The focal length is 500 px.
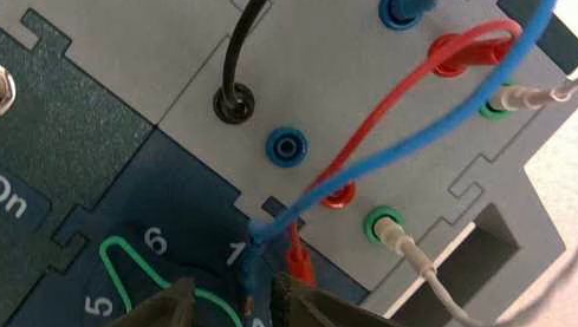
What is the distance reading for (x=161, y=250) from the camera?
0.170 meters

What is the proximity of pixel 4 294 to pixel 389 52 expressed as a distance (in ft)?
0.511

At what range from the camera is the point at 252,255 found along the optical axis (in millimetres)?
175

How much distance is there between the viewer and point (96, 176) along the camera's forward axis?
16.1 cm

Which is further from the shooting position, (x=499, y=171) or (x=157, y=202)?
(x=499, y=171)

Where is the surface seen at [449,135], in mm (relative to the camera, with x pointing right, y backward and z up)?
(53, -183, 9)

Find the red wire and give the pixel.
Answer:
(384, 99)

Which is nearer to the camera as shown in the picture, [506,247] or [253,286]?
[253,286]

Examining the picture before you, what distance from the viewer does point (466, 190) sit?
7.43 inches

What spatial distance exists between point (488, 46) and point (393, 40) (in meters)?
0.028

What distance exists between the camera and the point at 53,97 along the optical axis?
154 mm

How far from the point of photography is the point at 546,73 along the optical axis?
0.187m

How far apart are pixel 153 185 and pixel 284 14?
70 mm

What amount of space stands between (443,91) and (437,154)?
21 mm

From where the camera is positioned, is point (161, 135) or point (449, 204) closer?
point (161, 135)

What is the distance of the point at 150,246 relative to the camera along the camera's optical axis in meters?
0.169

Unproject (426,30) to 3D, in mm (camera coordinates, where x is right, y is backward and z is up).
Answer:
(43, -175, 43)

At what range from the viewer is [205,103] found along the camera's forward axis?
0.540 ft

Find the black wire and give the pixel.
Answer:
(245, 21)
